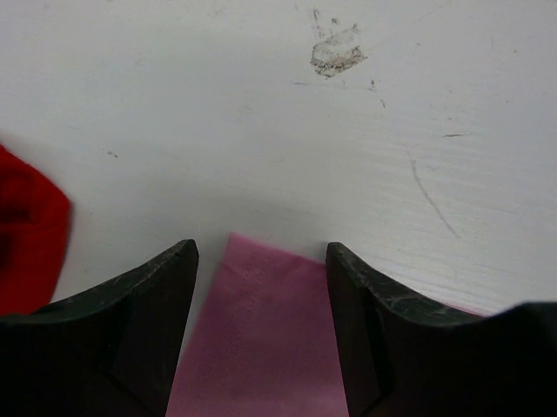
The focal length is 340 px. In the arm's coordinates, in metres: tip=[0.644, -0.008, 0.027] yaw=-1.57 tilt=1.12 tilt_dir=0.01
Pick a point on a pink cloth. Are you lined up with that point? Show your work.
Pink cloth: pixel (259, 358)
Where the gripper would land if it went straight down: (260, 251)
Gap right in the picture ≈ 0.000 m
Gap up in the picture ≈ -0.046 m
Picture right, in the arm's axes = (cos(yaw), sin(yaw)) = (cos(-1.57), sin(-1.57)) = (0.001, -1.000)
Picture up, in the arm's axes = (-sin(yaw), cos(yaw)) = (1.000, 0.001)
Move = gap right × picture right + gap up × picture up = 0.000 × (0.001, -1.000) + (-0.046) × (1.000, 0.001) = (-0.046, 0.000) m
Target = tip + move = (0.644, -0.008) + (-0.046, 0.000) = (0.598, -0.008) m
Length of the move = √((-0.046)² + 0.000²) = 0.046 m
Lined up (within 0.02 m)? 0.046 ≥ 0.02, so no
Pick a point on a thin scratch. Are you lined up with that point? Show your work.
Thin scratch: pixel (412, 161)
Where the gripper would land if it went straight down: (260, 251)
Gap right in the picture ≈ 0.070 m
Gap up in the picture ≈ 0.041 m
Picture right, in the arm's axes = (cos(yaw), sin(yaw)) = (cos(-1.57), sin(-1.57)) = (0.001, -1.000)
Picture up, in the arm's axes = (-sin(yaw), cos(yaw)) = (1.000, 0.001)
Move = gap right × picture right + gap up × picture up = 0.070 × (0.001, -1.000) + 0.041 × (1.000, 0.001) = (0.041, -0.070) m
Target = tip + move = (0.644, -0.008) + (0.041, -0.070) = (0.685, -0.078) m
Length of the move = √(0.041² + (-0.070)²) = 0.081 m
Lined up (within 0.02 m)? 0.081 ≥ 0.02, so no
